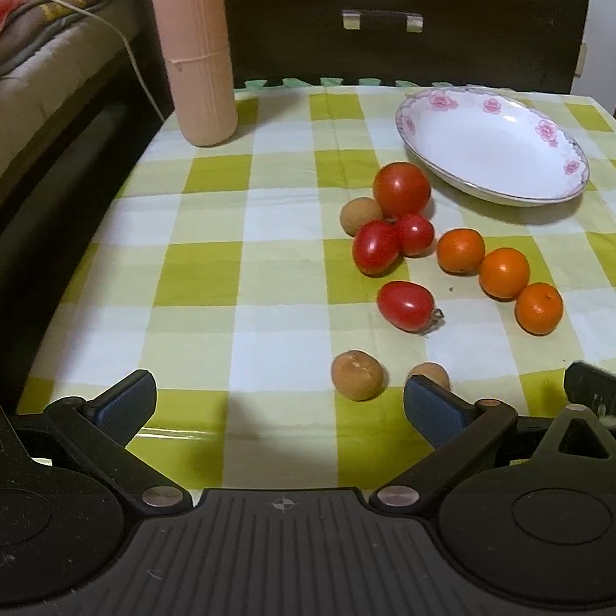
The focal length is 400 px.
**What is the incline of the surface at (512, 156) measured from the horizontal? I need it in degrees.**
4 degrees

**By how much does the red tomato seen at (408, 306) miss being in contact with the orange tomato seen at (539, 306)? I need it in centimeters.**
5 centimeters

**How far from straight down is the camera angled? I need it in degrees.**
35 degrees

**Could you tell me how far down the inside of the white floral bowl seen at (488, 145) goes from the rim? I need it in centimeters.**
3 centimeters

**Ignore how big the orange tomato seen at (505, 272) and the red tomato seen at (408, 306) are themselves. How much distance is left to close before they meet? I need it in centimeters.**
4 centimeters

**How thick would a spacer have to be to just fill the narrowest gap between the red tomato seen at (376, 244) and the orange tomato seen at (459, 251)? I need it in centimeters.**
3 centimeters

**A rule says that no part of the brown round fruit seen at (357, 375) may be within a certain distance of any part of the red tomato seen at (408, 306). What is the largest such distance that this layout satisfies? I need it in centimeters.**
3 centimeters

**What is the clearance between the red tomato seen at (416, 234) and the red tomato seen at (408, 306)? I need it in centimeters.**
4 centimeters

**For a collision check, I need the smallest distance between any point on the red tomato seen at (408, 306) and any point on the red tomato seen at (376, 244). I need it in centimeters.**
2 centimeters

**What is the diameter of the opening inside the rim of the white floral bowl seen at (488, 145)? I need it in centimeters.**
17 centimeters

